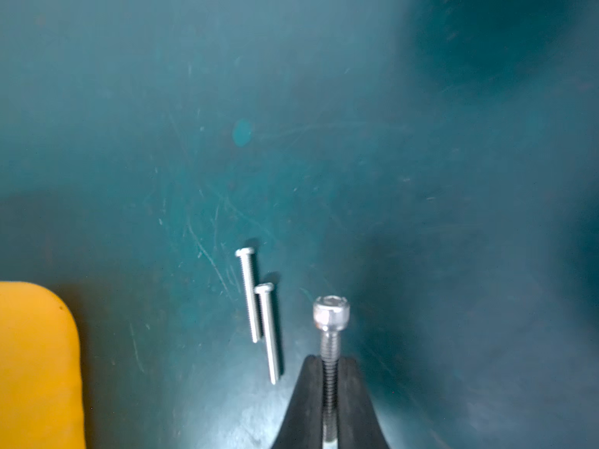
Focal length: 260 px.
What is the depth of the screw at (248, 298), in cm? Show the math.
Real size: about 4.3 cm
Endpoints: (244, 248), (252, 339)
Apparent size = sqrt((252 - 244)^2 + (339 - 248)^2) = 91 px
Distance = focal length * real size / apparent size = 260 * 4.3 / 91 = 12.3 cm
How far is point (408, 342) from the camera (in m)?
0.118
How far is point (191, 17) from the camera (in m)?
0.166
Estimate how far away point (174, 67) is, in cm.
16.1
